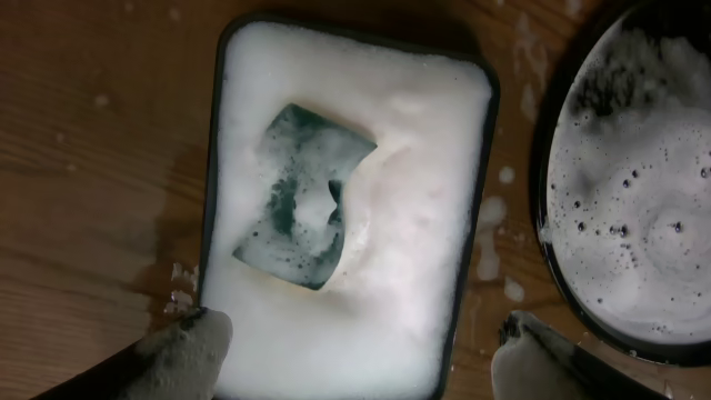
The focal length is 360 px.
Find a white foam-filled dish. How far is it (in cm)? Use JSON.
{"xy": [344, 340], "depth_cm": 26.7}
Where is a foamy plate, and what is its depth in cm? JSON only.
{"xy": [672, 20], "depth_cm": 29.3}
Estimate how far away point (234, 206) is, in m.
0.24
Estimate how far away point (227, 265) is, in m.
0.24
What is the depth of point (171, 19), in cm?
24.9
